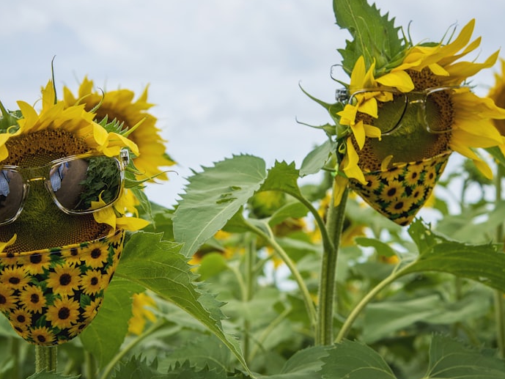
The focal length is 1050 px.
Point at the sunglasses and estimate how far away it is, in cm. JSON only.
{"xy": [57, 178], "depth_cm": 81.6}
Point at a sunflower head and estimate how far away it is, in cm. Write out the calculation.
Location: (45, 229)
Edges: (38, 343), (49, 83)
Size in the image = √((49 - 38)² + (343 - 83)²) = 260 px
Physical size ≈ 20.5 cm
Depth = focal length × physical size / size in the image = 1050 × 20.5 / 260 = 82.8 cm
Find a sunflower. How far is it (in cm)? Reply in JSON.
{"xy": [34, 152], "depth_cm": 83.6}
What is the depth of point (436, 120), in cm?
100.8
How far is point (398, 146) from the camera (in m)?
0.994
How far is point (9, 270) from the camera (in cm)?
82.2
